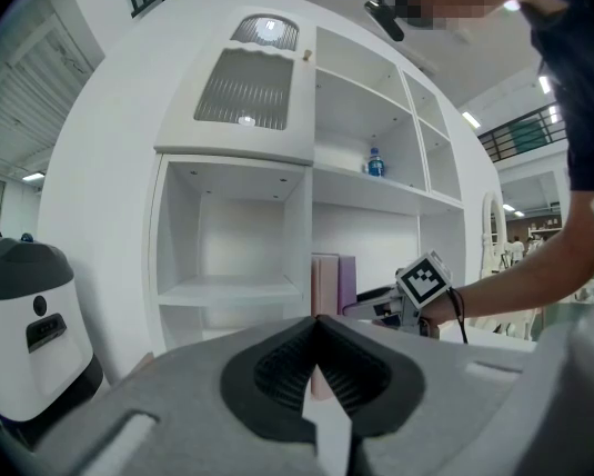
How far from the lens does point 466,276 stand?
0.48 m

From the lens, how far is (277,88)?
11.58 inches

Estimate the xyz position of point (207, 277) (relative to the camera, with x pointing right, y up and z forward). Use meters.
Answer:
(-0.249, -0.108, 0.437)

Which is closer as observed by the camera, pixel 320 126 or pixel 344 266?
pixel 344 266

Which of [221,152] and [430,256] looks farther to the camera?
[221,152]

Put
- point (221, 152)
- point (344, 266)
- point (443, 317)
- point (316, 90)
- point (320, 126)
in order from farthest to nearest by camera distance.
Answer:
point (320, 126)
point (316, 90)
point (344, 266)
point (221, 152)
point (443, 317)

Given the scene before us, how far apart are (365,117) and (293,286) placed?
62.6 cm

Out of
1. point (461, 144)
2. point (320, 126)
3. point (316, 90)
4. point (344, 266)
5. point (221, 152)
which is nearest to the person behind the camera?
point (221, 152)

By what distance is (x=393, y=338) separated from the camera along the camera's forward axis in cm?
6.4

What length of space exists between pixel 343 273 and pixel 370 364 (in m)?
0.27

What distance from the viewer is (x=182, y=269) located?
1.154 ft

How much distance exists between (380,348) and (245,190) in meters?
0.44

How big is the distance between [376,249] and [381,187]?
361mm

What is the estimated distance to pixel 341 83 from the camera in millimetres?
377

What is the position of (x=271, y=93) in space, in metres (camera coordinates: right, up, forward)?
(-0.062, 0.304, 0.291)

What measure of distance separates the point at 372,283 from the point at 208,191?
2.272ft

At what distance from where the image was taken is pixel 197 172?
0.30m

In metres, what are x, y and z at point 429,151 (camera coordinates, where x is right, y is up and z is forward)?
(0.644, 0.432, 0.622)

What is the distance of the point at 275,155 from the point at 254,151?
0.125ft

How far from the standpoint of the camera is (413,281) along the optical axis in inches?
8.48

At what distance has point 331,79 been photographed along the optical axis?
0.37 m

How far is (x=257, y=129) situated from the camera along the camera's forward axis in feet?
0.92

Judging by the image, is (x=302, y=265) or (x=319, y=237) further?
(x=319, y=237)
